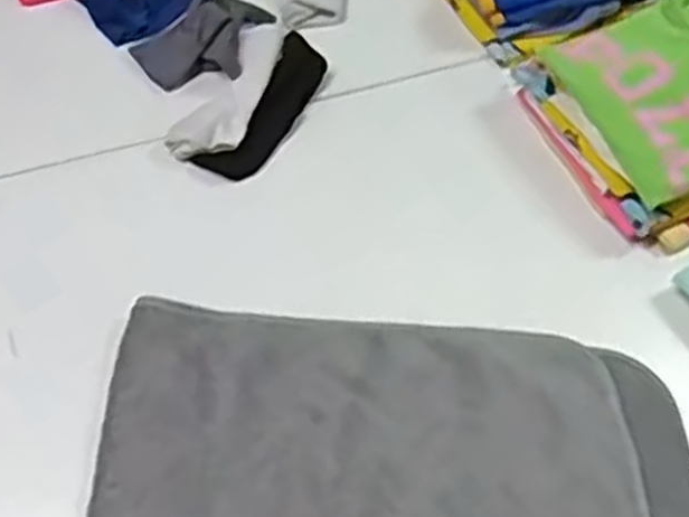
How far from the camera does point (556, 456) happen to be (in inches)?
24.39

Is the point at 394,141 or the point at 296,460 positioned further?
the point at 394,141

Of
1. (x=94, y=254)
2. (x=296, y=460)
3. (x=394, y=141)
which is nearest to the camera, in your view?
(x=296, y=460)

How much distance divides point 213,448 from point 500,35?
461 millimetres

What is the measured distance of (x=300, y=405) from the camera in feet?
2.01

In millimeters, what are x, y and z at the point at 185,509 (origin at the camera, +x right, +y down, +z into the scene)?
(-102, 157, 568)

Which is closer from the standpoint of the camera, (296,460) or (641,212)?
(296,460)

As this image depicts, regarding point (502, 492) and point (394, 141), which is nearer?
point (502, 492)

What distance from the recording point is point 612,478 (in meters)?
0.62

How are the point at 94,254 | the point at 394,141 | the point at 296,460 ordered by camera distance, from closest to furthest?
the point at 296,460, the point at 94,254, the point at 394,141

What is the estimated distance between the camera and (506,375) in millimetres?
642

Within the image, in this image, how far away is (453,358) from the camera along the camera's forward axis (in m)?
0.65

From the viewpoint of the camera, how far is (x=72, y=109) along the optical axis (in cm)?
73.3

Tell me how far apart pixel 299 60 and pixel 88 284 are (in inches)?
10.97

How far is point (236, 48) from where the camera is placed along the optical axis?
762mm

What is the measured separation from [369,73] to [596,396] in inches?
13.02

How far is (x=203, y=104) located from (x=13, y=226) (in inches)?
7.54

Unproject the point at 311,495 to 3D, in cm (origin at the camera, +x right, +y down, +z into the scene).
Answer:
(-2.3, 14.8, 58.2)

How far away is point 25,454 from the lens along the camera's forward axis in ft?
2.02

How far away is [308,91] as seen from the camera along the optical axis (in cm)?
77.6

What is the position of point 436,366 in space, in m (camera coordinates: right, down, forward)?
(0.061, 0.073, 0.639)

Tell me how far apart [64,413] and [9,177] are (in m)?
0.20

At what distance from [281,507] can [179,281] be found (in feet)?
0.63
